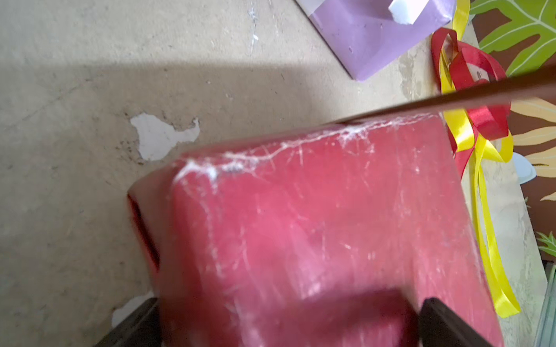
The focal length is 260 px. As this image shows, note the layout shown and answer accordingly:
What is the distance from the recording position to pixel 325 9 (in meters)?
0.18

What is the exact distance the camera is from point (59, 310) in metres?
0.10

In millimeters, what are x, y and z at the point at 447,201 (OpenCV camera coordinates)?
(79, 12, 118)

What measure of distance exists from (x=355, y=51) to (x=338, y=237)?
0.517ft

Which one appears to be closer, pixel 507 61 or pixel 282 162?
pixel 282 162

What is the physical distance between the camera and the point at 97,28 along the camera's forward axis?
0.390 ft

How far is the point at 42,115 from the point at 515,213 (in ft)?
1.85

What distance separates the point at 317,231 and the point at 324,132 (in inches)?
1.14

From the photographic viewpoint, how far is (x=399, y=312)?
0.09 meters

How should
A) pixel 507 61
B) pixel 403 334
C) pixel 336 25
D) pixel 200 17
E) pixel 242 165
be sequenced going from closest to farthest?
pixel 242 165 → pixel 403 334 → pixel 200 17 → pixel 336 25 → pixel 507 61

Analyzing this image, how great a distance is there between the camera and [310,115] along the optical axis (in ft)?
0.60

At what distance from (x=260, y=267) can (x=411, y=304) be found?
62 mm

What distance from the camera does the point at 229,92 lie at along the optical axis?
5.90 inches

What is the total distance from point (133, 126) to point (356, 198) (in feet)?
0.33

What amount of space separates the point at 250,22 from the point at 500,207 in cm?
42.2

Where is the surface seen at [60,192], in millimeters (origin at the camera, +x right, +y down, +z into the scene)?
(-81, 7, 105)

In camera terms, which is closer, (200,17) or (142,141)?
(142,141)

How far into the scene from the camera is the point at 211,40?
14.9cm

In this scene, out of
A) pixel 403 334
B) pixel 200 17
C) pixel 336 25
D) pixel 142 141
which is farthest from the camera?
pixel 336 25

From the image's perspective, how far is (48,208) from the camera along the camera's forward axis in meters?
0.10

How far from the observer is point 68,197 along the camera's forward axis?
4.16 inches

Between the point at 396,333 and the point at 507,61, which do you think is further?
the point at 507,61

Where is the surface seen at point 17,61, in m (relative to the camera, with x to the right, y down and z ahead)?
(-0.096, -0.039, 0.103)
